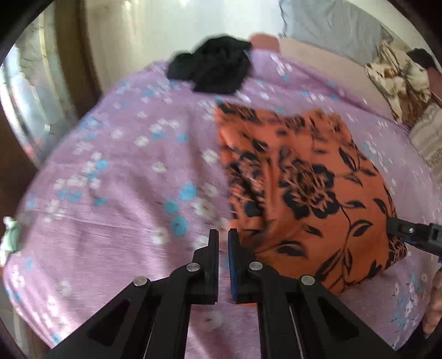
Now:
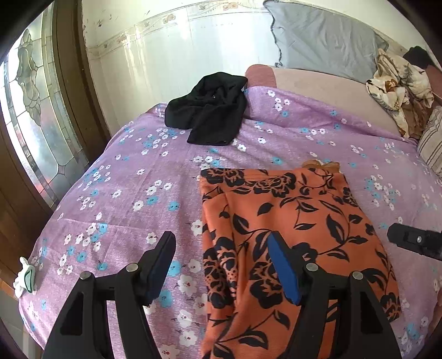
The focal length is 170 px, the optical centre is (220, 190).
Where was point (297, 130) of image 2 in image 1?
[297, 92]
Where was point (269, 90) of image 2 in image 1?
[272, 55]
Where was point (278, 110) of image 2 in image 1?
[280, 74]
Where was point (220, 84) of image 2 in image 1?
[224, 45]
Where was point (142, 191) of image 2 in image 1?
[145, 129]
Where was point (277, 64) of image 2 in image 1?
[280, 35]
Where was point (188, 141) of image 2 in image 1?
[191, 90]
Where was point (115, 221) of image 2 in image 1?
[115, 157]
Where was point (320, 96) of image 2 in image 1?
[320, 68]
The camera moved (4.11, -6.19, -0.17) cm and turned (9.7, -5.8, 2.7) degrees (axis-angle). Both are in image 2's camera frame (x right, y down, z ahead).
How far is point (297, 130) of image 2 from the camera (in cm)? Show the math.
Match in image 1: (297, 92)
Lens distortion: too large to triangulate
Estimated depth ≈ 44.3 cm
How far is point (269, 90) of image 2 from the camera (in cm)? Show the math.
Match in image 1: (272, 55)
Lens distortion: too large to triangulate
Estimated depth ≈ 46.2 cm
